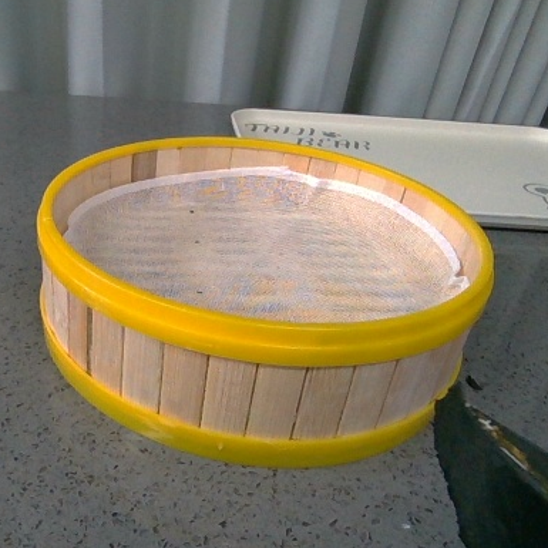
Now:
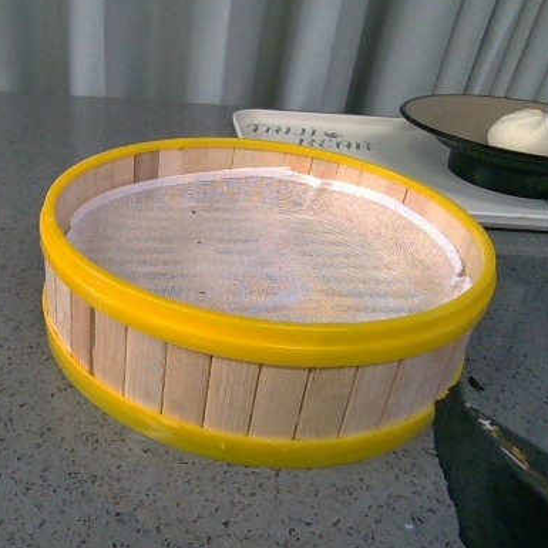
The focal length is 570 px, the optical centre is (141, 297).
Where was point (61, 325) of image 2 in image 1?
[59, 324]
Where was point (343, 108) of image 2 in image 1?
[342, 108]
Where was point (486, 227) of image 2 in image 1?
[484, 226]
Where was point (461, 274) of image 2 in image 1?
[459, 273]
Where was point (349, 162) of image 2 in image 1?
[347, 162]
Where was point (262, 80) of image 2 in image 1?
[260, 80]
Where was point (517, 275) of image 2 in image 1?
[515, 274]
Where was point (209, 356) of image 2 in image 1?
[207, 356]
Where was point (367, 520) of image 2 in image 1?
[365, 520]
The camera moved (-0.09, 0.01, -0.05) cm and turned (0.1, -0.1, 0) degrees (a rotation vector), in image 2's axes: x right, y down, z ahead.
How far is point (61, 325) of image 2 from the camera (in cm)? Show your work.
Same point in image 1: (59, 324)
Lens distortion: small
Corrected for the turn = (59, 324) rotated by (-0.1, 0.1, 0) degrees = (60, 325)
Parallax in x = 60 − 61 = -1 px, too small to triangulate
Depth by eye ≈ 25.8 cm
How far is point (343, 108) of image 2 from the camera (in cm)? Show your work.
Same point in image 1: (342, 108)
Lens distortion: small
Corrected for the turn = (342, 108) rotated by (-0.1, 0.1, 0) degrees = (343, 109)
Parallax in y = 109 − 108 = 1 px, too small to triangulate
Depth by eye ≈ 74.4 cm
